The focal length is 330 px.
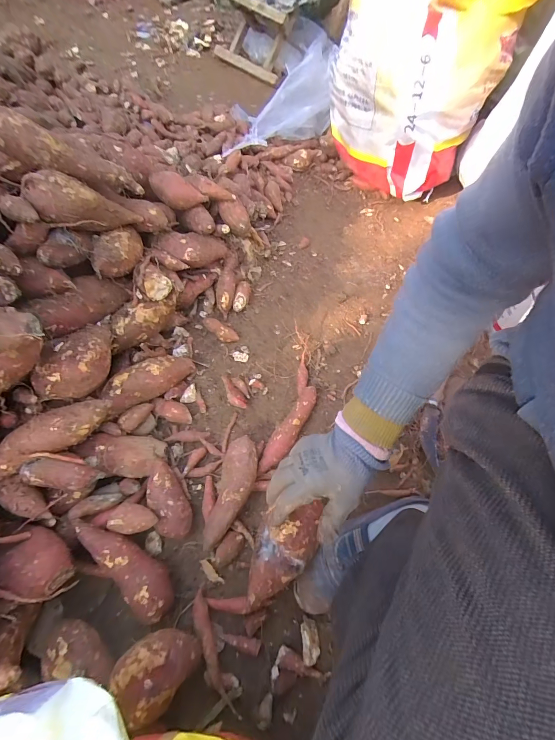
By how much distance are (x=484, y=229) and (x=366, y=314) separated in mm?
503

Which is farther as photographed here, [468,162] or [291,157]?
[291,157]

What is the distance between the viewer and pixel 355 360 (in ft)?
2.162

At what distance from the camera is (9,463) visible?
0.418 m

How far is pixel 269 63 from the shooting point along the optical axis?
1103 millimetres

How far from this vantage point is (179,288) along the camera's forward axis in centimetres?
57.8

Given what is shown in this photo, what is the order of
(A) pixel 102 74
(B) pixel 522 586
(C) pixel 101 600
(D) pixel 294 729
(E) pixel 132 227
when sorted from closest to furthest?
(B) pixel 522 586, (D) pixel 294 729, (C) pixel 101 600, (E) pixel 132 227, (A) pixel 102 74

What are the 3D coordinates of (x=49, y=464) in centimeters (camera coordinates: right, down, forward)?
(-29.6, 12.3, 43.1)

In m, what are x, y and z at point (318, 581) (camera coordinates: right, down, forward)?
(0.056, 0.291, 0.458)

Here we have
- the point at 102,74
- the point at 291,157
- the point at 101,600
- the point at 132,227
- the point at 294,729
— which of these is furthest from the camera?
the point at 102,74

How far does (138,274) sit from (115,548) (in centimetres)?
41.3

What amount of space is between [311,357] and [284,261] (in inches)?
10.46

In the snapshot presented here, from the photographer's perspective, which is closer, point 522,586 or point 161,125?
point 522,586

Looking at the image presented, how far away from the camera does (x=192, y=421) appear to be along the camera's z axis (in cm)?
58.4

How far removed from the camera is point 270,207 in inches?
32.55

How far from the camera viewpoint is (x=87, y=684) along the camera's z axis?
0.237 metres

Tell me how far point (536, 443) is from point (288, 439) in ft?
1.244

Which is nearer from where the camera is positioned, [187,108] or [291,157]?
[291,157]

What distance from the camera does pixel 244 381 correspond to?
621 mm

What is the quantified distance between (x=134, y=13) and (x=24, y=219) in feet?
4.216

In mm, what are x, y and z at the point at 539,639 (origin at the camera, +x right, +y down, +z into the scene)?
(98, 101, 124)

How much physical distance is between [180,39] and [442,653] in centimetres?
160.9

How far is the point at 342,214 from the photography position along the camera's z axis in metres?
0.866
